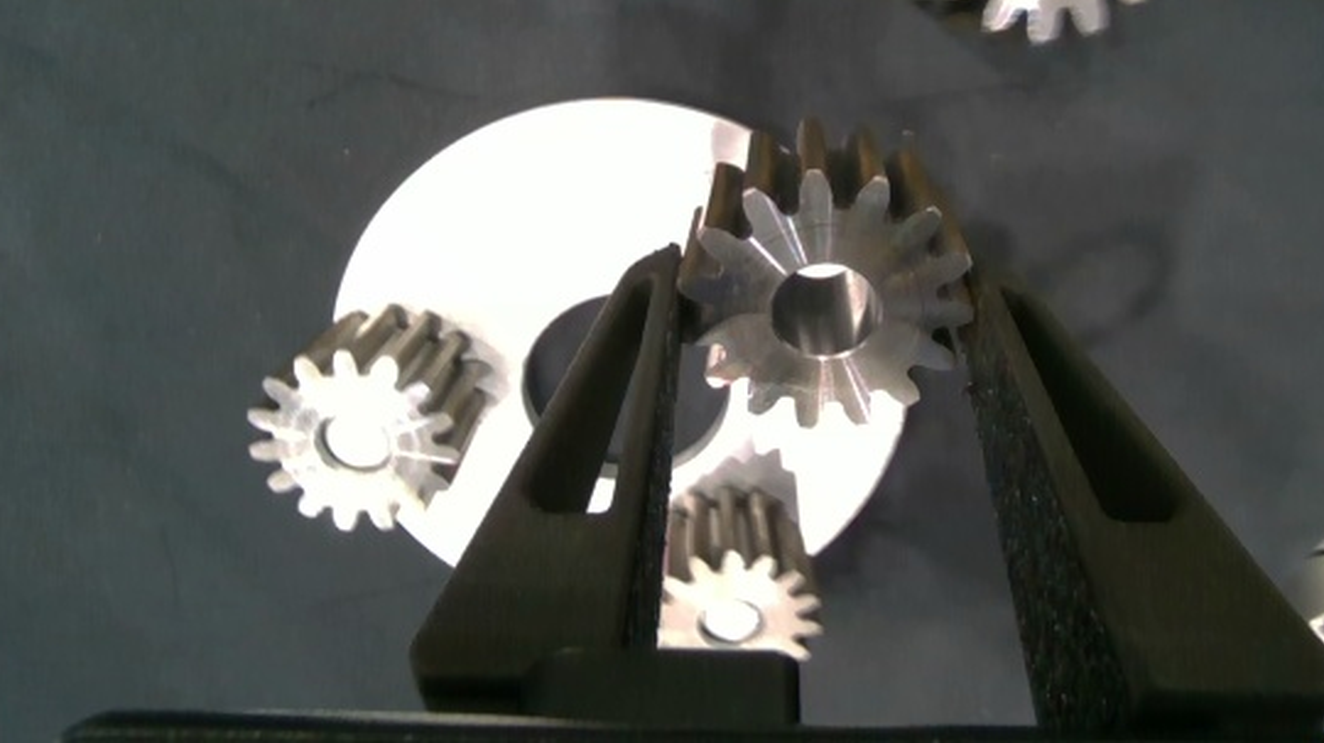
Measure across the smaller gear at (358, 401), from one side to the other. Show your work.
True size ≈ 4.0 cm
Edge pixels: (311, 343), (432, 491)
Size in pixels = √((432 − 311)² + (491 − 343)²) = 191 px
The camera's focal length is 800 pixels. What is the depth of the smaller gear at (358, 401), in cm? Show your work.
Depth = focal length × true size ÷ size in pixels = 800 × 4.0 ÷ 191 = 16.8 cm
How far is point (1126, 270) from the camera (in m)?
0.204
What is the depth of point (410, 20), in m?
0.169
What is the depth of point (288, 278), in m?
0.186
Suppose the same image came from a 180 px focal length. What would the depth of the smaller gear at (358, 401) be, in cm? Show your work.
Depth = focal length × true size ÷ size in pixels = 180 × 4.0 ÷ 191 = 3.8 cm
